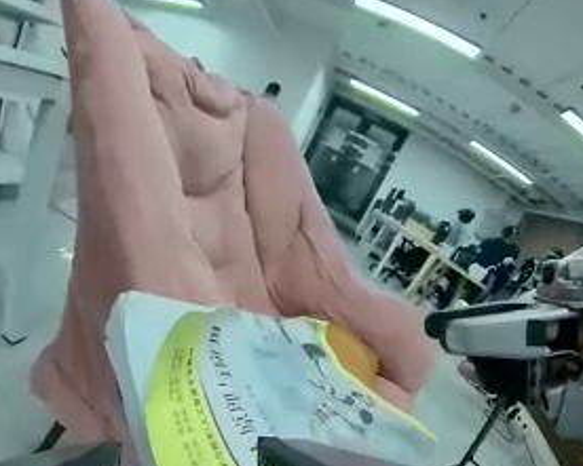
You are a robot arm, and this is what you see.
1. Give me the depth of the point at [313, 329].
Seen from the camera, the point at [313, 329] lies at a depth of 33.5 centimeters.
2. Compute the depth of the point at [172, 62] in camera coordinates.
Looking through the camera, the point at [172, 62] is about 40.6 centimeters away.
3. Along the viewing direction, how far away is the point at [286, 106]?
Seen from the camera, the point at [286, 106] lies at a depth of 491.1 centimeters.
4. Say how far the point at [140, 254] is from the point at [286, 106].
From the point at [140, 254] to the point at [286, 106] it is 510.2 centimeters.
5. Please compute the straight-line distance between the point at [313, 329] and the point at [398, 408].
The point at [398, 408] lies at a distance from the point at [313, 329] of about 40.8 centimeters.
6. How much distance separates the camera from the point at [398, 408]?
The camera is separated from the point at [398, 408] by 59.6 centimeters.
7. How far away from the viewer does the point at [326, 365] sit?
The camera sees the point at [326, 365] at a depth of 29.6 centimeters.
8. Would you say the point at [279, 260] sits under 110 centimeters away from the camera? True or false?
true
